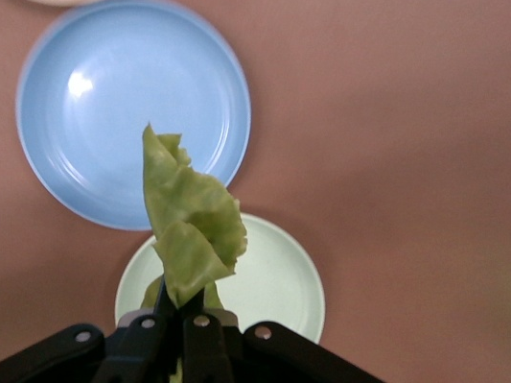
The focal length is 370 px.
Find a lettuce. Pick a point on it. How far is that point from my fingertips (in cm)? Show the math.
Where the fingertips would meet: pixel (184, 289), depth ≈ 16.4 cm
Lettuce: pixel (189, 222), depth ≈ 13.4 cm
Forward = object depth - fingertip depth = 13.4 - 16.4 = -3.0 cm
Right of the fingertips ≈ 0.4 cm
Down from the fingertips ≈ -3.5 cm
Distance = sqrt(forward^2 + right^2 + down^2) = sqrt((-3.0)^2 + 0.4^2 + (-3.5)^2) = 4.6 cm
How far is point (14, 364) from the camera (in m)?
0.10
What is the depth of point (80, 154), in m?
0.31
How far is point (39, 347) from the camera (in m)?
0.10
